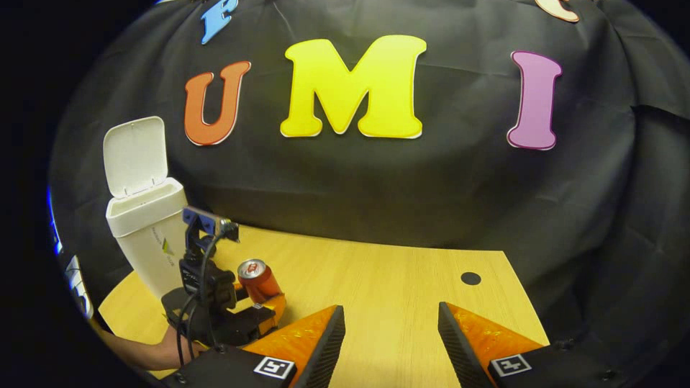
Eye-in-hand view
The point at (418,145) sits 509 mm from the camera.
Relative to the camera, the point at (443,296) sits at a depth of 456 mm.
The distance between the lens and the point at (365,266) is 591 mm.
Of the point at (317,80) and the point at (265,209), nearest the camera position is the point at (317,80).
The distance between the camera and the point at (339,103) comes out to 520 mm.
